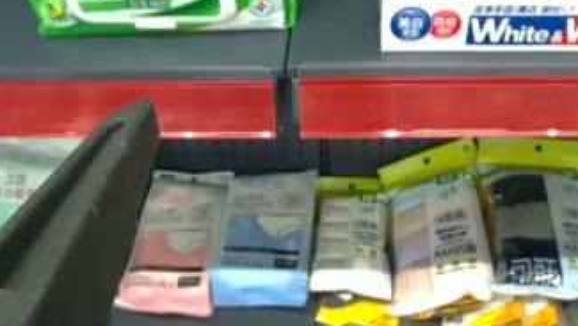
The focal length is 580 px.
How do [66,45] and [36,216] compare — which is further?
[66,45]

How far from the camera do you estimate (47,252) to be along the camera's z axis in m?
0.091

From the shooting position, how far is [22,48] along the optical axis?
420mm

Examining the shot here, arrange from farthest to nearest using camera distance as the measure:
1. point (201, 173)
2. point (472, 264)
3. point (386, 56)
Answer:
point (201, 173) > point (472, 264) > point (386, 56)

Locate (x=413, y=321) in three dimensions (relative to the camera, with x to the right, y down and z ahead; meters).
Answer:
(0.148, 0.189, 0.704)

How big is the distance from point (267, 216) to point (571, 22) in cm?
49.4

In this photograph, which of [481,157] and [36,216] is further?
[481,157]

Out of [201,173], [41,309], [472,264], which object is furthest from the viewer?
[201,173]

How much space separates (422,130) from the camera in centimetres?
37.1

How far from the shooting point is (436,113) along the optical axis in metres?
0.368

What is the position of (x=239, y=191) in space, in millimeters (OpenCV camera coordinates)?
(-68, 38, 809)

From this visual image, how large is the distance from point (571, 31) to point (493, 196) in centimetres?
39.2

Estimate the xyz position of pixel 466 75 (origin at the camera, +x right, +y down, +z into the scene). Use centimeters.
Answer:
(11.2, -5.5, 36.4)

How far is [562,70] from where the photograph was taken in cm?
36.1

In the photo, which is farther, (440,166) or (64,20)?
(440,166)

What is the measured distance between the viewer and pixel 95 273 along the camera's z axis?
0.328 ft

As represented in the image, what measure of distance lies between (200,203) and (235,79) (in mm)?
447

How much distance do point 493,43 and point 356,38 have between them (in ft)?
0.297

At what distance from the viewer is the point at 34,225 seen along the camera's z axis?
3.74 inches

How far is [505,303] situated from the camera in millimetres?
647

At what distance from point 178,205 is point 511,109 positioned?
53.5 centimetres

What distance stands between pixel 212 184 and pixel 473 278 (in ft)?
1.222

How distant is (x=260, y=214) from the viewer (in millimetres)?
780
